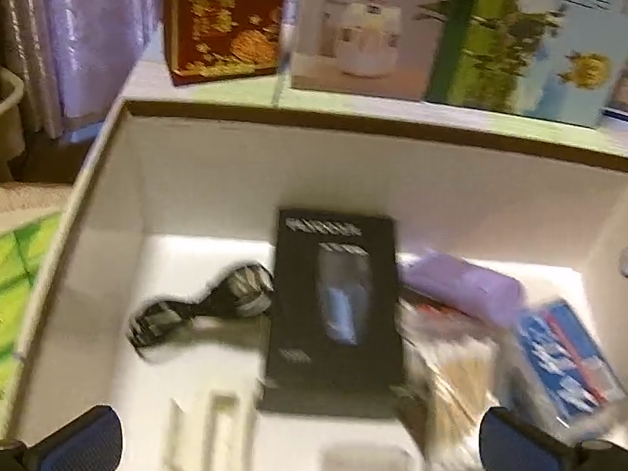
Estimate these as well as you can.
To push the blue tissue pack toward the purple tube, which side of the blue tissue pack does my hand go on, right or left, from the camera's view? right
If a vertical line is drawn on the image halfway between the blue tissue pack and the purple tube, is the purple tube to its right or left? left
